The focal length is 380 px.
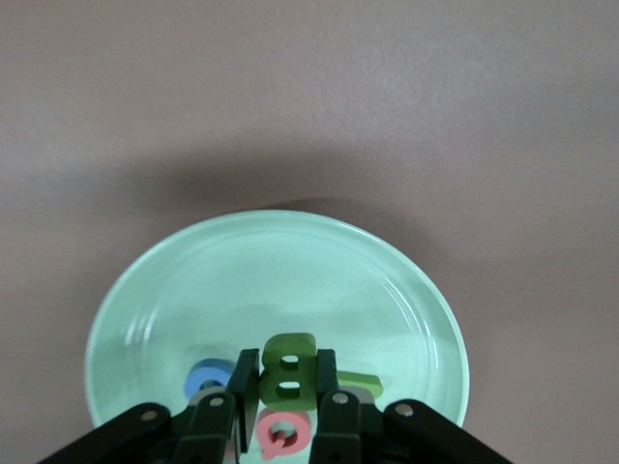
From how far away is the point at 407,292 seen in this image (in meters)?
0.194

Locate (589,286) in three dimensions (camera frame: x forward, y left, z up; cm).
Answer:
(20.3, -15.2, -2.9)

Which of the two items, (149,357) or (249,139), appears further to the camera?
(149,357)

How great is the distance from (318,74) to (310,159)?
0.040 meters

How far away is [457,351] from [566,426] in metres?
0.108

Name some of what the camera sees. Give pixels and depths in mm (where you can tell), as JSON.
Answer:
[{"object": "pale green plate", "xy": [290, 272], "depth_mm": 200}, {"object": "blue letter", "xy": [205, 376], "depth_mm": 210}, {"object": "green letter", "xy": [356, 381]}]

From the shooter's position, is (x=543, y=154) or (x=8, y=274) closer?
(x=543, y=154)

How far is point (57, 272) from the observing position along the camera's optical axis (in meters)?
0.207

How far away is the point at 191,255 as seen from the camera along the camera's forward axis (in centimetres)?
19.3

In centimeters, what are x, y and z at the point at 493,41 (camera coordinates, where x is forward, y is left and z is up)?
(17.5, -8.6, 9.1)

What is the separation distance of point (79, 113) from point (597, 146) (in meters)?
0.260

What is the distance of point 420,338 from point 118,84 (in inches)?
8.02

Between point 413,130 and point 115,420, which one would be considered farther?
point 413,130

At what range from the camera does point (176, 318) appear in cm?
20.7

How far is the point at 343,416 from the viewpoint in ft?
0.355

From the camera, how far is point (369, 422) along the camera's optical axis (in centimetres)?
11.1

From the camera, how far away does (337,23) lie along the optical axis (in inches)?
6.87

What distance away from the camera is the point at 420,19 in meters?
0.173
